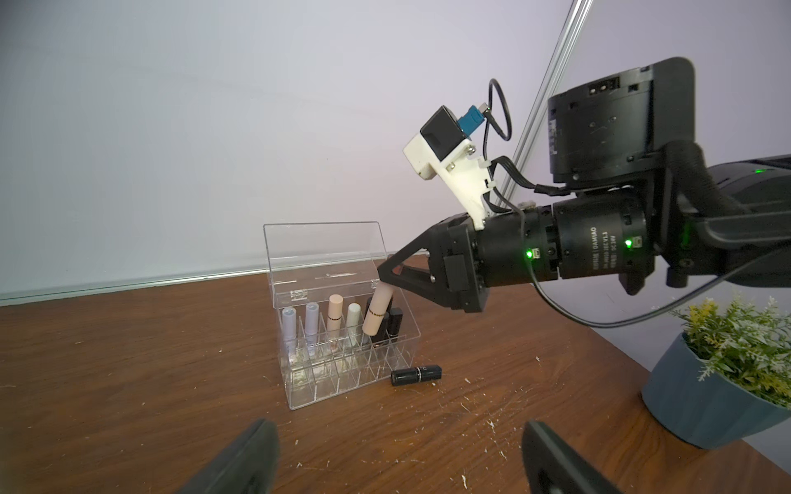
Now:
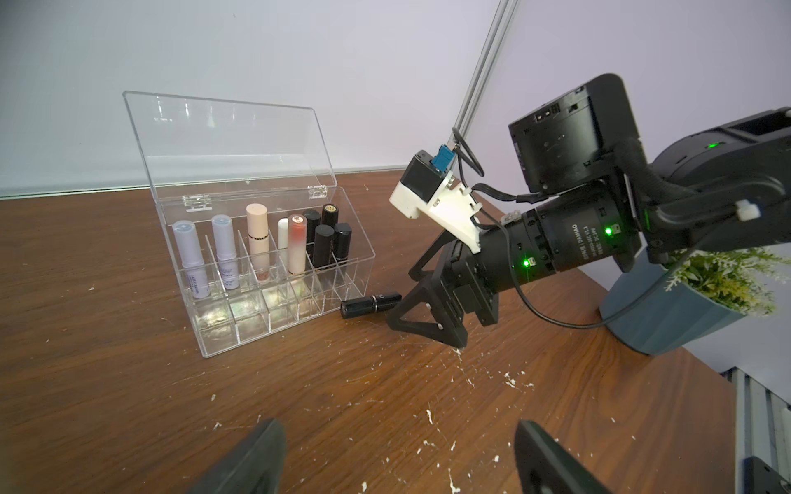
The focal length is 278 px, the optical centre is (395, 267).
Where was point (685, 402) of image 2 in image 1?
out of view
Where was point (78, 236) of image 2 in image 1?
[213, 310]
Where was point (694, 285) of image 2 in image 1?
[732, 376]
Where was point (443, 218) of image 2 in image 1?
moved
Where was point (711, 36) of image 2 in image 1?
[715, 150]
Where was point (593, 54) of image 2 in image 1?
hidden
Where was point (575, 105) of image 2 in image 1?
moved
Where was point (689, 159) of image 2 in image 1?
moved
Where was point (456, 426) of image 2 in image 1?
[488, 493]
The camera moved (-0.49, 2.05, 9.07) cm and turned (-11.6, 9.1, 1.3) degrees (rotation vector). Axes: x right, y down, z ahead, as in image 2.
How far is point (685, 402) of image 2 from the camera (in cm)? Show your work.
Match in image 1: out of view, so can't triangulate
Depth by eye ≈ 39.4 cm
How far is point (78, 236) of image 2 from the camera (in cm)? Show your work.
Match in image 1: (213, 310)
Lens distortion: small
With the camera's turn undone = (213, 310) rotated by (11.6, -9.1, -1.3) degrees = (146, 260)
Parallax in x = 146 - 78 = 68 px
Pixels from centre = 146 - 395 = -249 px
Depth = (focal length · move right - pixels from centre · move ahead) / parallax = (278 · (-0.49) - (-249) · 9.07) / 68 = (-136.22 - (-2258.43)) / 68 = 2122.21 / 68 = 31.2 cm
